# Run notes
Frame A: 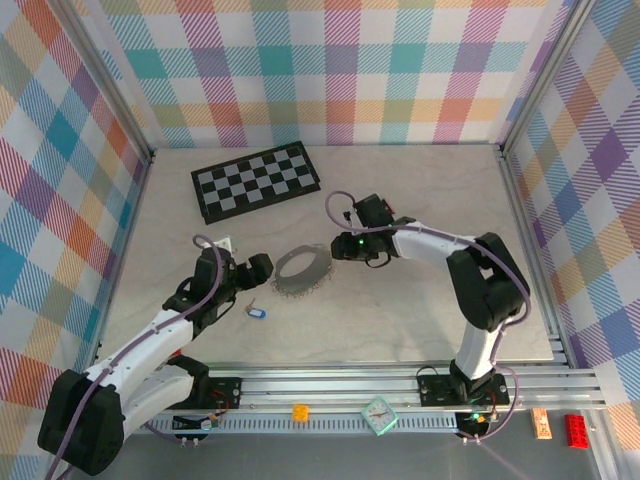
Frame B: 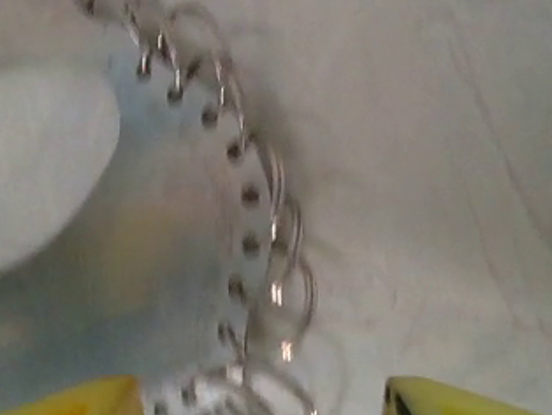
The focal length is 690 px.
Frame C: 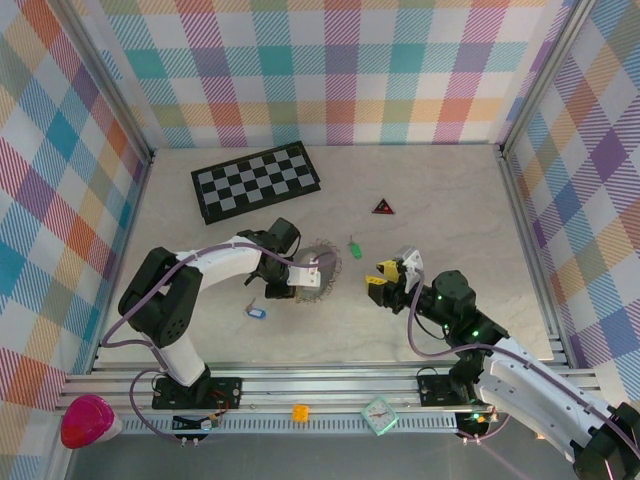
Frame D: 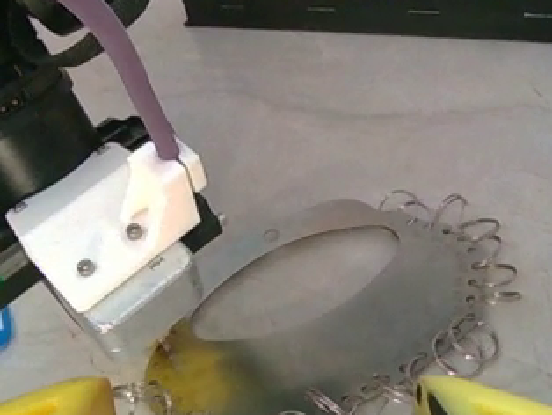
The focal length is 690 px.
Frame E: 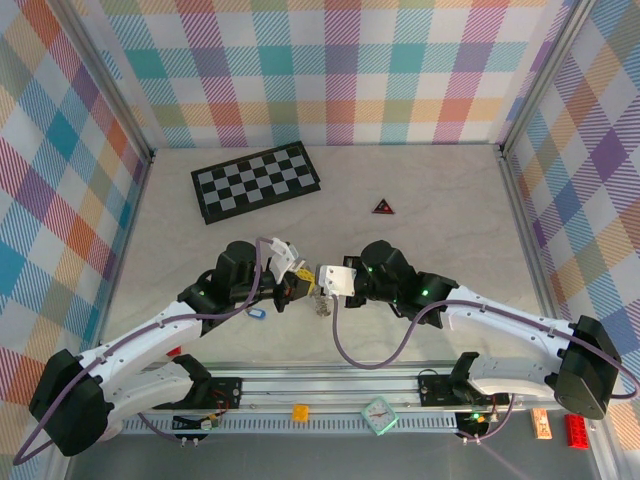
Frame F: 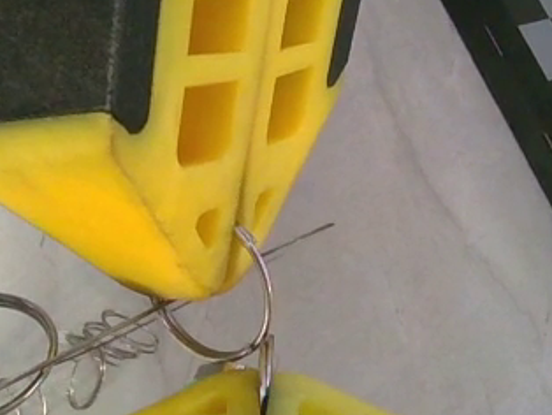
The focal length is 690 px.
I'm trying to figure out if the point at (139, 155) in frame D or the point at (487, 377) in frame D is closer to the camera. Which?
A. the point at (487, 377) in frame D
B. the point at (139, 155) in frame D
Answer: B
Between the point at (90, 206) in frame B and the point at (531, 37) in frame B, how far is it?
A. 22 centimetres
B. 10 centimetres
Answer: B
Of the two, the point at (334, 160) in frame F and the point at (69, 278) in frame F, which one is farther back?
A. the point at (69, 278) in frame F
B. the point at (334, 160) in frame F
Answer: B
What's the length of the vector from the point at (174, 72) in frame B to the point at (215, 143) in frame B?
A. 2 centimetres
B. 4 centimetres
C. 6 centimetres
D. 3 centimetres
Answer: A
